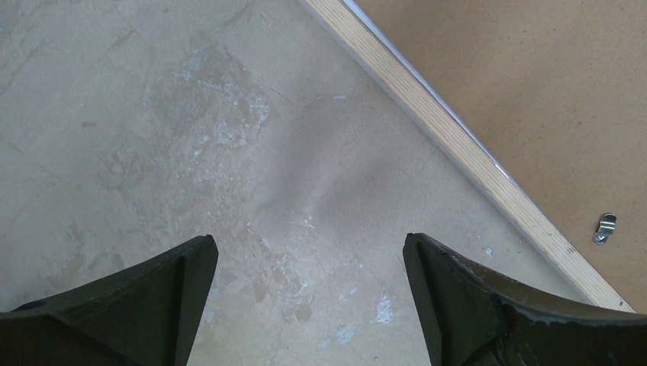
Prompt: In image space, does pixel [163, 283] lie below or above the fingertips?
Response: below

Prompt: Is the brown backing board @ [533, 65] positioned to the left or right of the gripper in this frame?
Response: right

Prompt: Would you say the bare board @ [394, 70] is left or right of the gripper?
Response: right

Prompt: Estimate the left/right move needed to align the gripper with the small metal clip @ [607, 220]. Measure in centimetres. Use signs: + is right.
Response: +19.5

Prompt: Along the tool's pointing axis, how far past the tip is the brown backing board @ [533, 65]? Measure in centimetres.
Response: 11.6

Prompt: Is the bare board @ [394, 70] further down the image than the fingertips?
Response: no

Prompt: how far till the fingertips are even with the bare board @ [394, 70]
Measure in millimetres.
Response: 118

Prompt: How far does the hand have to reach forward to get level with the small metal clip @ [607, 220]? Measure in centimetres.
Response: 4.7

